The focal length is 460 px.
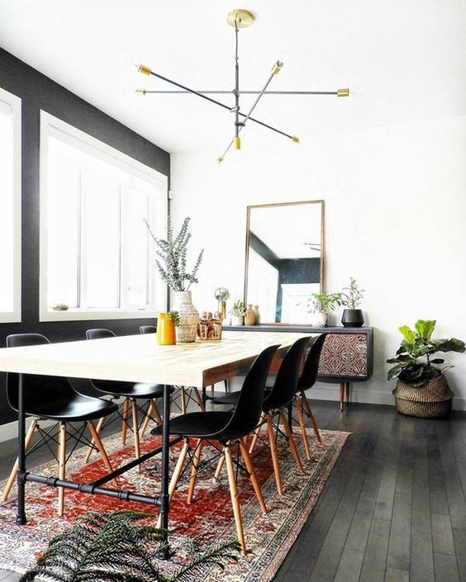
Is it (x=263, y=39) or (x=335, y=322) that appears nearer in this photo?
(x=263, y=39)

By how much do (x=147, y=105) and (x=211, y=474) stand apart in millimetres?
3472

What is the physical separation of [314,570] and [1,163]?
137 inches

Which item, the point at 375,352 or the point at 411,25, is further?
the point at 375,352

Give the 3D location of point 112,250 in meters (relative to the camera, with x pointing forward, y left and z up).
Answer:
(5.10, 1.33, 0.45)

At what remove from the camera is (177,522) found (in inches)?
85.5

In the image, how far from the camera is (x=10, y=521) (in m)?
2.17

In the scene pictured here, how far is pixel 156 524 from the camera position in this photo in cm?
208

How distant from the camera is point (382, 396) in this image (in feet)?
16.3

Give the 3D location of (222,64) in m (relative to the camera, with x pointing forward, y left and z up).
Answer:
(3.69, 0.08, 1.81)

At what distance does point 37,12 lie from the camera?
3.08 m

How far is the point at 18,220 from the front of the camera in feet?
11.9

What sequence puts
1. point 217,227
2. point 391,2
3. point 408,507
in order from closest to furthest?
1. point 408,507
2. point 391,2
3. point 217,227

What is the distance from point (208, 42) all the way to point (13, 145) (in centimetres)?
169

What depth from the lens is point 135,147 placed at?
5301 mm

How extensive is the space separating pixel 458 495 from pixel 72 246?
3794mm

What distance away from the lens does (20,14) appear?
3.09 meters

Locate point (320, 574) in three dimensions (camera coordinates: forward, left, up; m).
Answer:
(1.77, -0.33, -1.09)

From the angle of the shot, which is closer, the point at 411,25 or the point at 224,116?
the point at 411,25

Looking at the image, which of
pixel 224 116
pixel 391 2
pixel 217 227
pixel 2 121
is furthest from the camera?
pixel 217 227

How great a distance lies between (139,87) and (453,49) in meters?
2.56

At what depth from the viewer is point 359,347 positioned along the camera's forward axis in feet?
15.0

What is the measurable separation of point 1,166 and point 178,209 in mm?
2694
